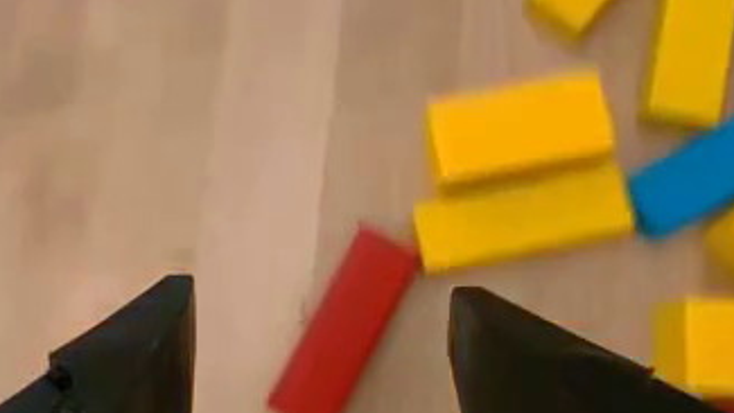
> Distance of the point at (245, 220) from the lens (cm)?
28.6
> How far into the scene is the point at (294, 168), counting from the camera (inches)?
11.4
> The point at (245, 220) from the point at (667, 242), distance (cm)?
15.7
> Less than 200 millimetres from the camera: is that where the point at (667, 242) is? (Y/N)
N
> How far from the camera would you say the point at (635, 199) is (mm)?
273
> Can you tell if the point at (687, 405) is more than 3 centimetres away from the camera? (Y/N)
Y
